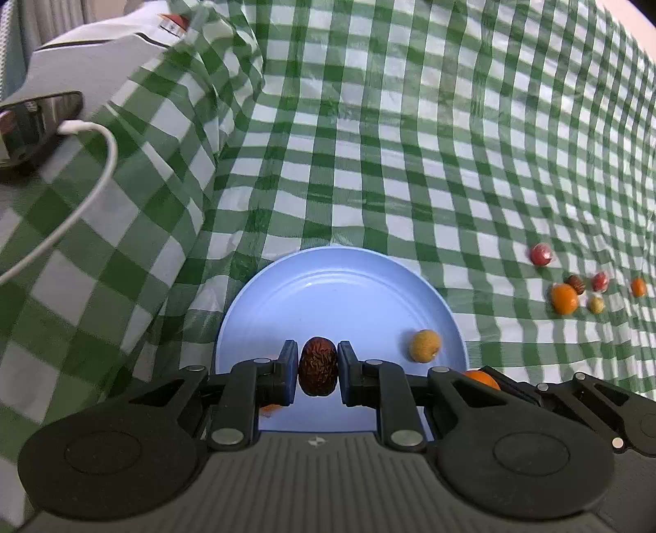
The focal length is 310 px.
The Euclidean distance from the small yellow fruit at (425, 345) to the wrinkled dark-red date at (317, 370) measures 14.1 cm.
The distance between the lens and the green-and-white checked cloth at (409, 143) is 40.6 cm.
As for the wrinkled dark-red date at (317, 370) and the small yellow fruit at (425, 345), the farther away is the small yellow fruit.
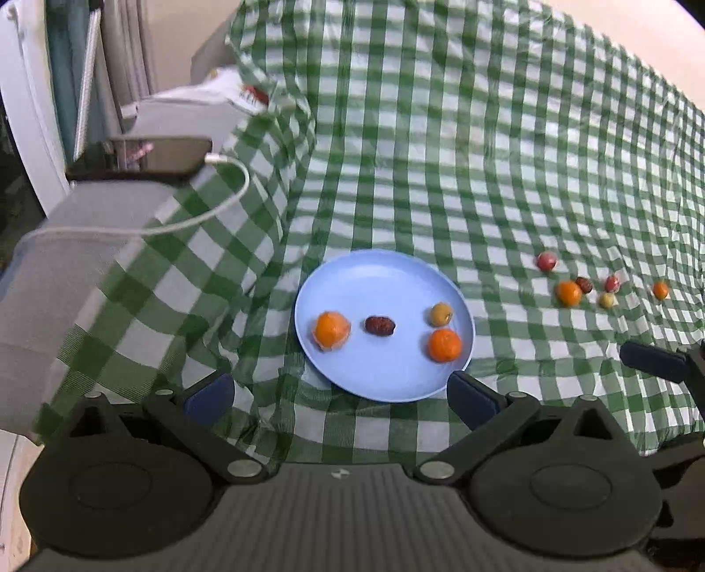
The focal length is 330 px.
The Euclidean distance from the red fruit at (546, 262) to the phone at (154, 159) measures 54.8 cm.
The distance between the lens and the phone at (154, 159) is 26.8 cm.
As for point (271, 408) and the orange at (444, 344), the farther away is the orange at (444, 344).
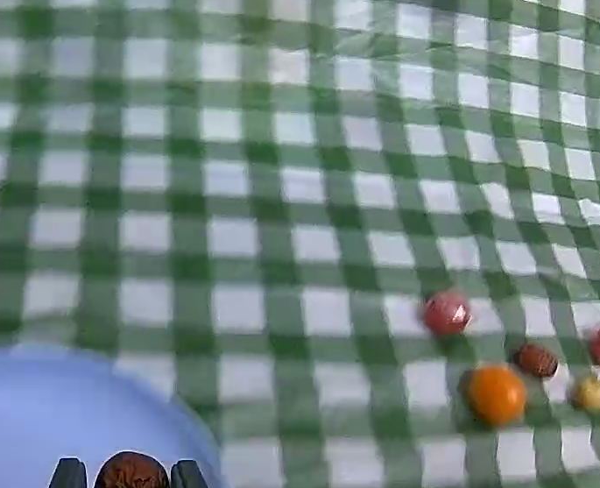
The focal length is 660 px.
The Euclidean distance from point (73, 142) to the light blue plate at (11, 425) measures 24.7 cm.
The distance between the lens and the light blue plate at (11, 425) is 31.3 cm.
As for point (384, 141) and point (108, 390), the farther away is point (384, 141).
